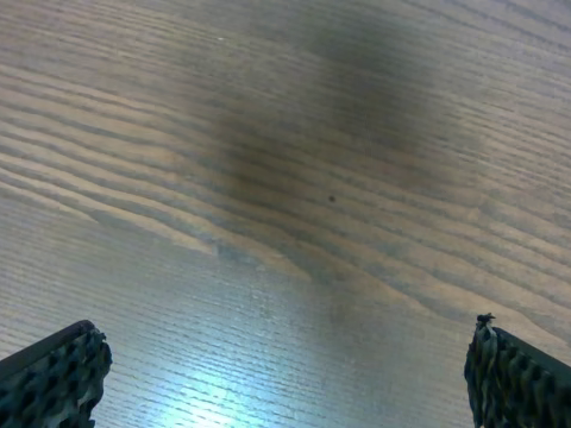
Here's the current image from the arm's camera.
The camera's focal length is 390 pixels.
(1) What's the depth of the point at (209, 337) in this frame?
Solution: The point at (209, 337) sits about 22.8 cm away.
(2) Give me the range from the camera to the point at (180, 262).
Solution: It's about 23.3 cm away.
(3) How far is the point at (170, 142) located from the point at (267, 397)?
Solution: About 16.5 cm apart.
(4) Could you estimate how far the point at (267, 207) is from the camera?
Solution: I'd say 23.9 cm.
